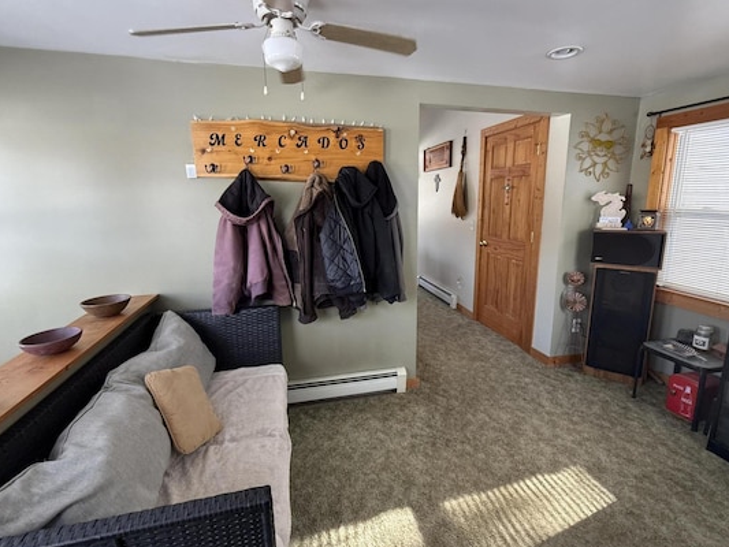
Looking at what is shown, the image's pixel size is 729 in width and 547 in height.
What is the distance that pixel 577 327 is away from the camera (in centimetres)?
290

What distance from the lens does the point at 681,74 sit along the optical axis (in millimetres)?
2102

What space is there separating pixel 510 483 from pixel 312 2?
2.46 metres

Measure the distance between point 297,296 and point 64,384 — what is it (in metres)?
1.16

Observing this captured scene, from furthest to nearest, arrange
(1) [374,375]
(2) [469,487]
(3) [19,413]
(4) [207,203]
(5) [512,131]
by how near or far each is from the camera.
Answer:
(5) [512,131] → (1) [374,375] → (4) [207,203] → (2) [469,487] → (3) [19,413]

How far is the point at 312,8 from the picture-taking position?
4.53 feet

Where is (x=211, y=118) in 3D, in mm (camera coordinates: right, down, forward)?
(-926, -945, 2002)

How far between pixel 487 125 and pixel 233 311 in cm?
310

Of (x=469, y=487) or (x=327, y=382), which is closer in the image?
(x=469, y=487)

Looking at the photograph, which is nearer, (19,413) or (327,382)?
(19,413)

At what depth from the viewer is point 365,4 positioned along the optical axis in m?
1.33

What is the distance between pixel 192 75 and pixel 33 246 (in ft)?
4.44

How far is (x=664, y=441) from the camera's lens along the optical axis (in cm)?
205

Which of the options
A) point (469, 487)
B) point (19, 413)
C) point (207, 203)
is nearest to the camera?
point (19, 413)

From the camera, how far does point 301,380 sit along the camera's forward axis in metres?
2.45

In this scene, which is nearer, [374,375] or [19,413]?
[19,413]

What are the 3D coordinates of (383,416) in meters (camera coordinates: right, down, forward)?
(0.13, 0.98, 2.34)

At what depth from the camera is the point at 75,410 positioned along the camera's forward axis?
1347 mm

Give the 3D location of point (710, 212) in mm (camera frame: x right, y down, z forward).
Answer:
(2367, -421, 2234)

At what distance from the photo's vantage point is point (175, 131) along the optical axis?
1983mm

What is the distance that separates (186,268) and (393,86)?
180 centimetres

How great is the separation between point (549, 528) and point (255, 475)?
1.33 metres

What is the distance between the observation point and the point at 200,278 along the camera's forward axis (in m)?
2.18
